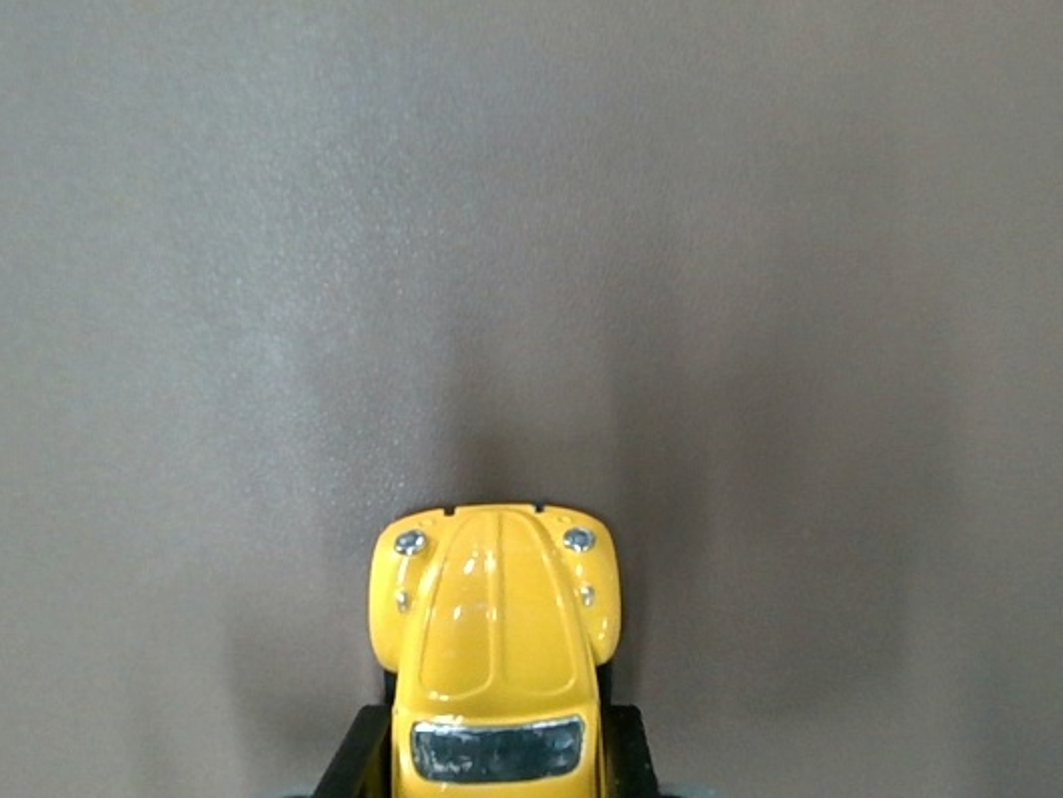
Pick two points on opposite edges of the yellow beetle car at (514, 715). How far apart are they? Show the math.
Actual size ~ 3.5 cm
Endpoints: (392, 715), (599, 715)
Apparent size = 599 - 392 = 207 px
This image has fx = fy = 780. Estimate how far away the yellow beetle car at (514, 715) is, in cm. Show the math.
Depth = focal length * actual size / apparent size = 780 * 3.5 / 207 = 13.2 cm
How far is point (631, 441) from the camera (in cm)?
15.7
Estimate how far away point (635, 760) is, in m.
0.135
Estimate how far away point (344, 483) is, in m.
0.154
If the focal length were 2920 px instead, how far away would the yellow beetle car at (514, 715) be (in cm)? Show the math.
Depth = focal length * actual size / apparent size = 2920 * 3.5 / 207 = 49.4 cm
